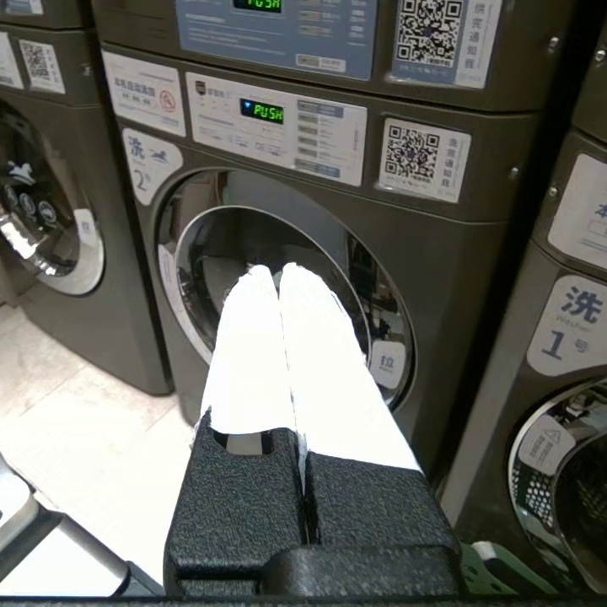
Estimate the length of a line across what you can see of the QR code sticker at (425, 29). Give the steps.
True size ≈ 6.1 cm
Edge pixels: (398, 25), (458, 34)
Size in pixels = √((458 − 398)² + (34 − 25)²) = 61 px
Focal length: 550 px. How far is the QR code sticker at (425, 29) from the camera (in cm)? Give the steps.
Distance = focal length × true size ÷ size in pixels = 550 × 6.1 ÷ 61 = 55.0 cm
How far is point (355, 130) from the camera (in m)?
0.66
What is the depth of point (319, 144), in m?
0.70
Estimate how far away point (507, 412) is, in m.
0.76
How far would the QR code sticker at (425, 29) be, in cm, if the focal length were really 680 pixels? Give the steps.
Distance = focal length × true size ÷ size in pixels = 680 × 6.1 ÷ 61 = 68.0 cm
